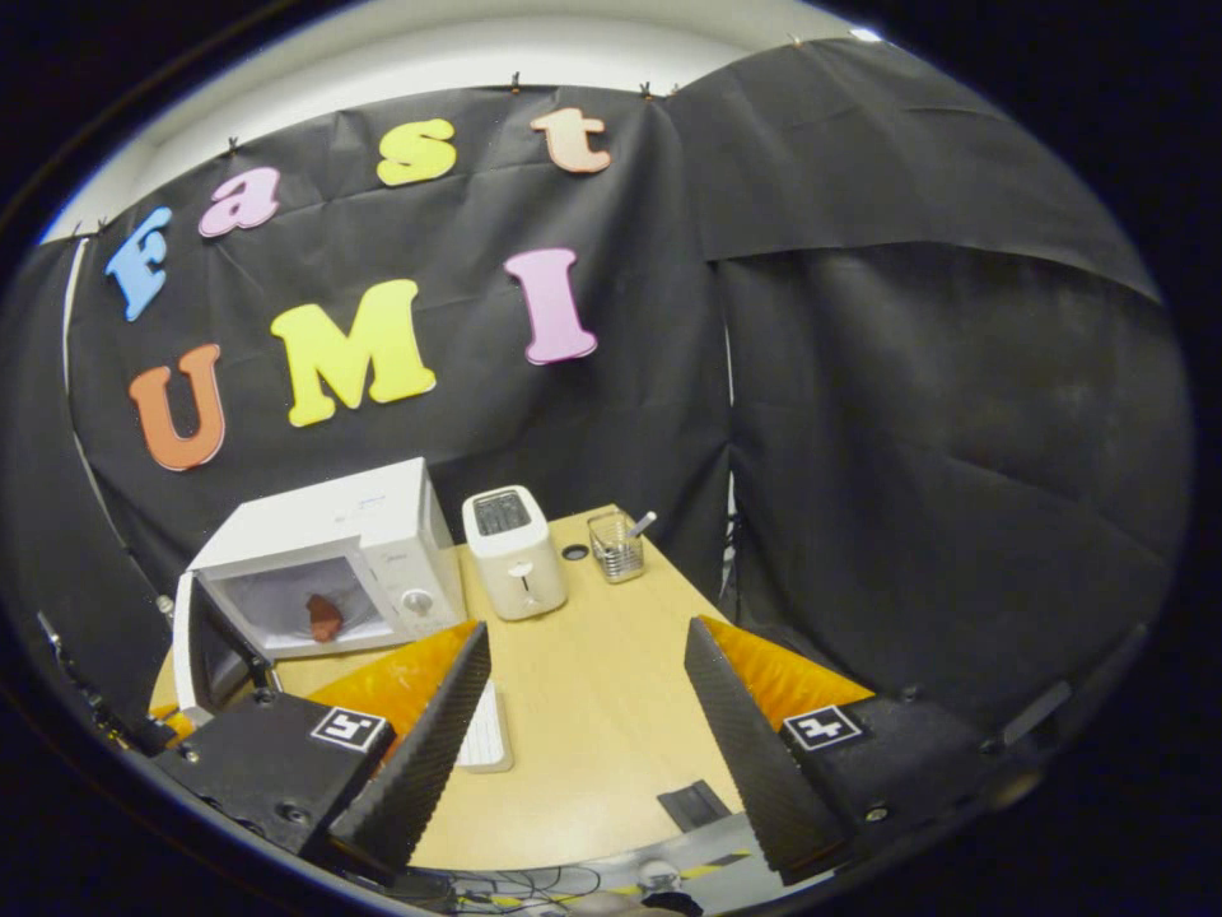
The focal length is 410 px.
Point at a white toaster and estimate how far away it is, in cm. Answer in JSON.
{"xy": [516, 549], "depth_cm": 58.0}
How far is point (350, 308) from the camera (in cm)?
76.6
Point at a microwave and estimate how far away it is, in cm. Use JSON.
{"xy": [354, 535], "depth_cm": 46.6}
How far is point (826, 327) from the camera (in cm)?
67.3
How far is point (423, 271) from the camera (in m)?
0.790
